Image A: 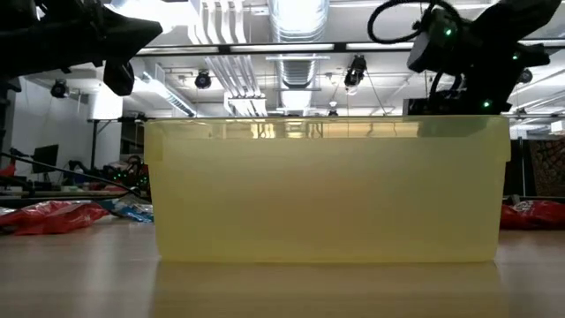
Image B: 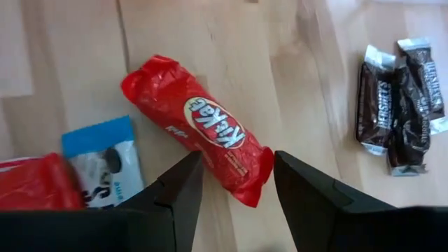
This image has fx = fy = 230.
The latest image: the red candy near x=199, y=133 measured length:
3.4in.
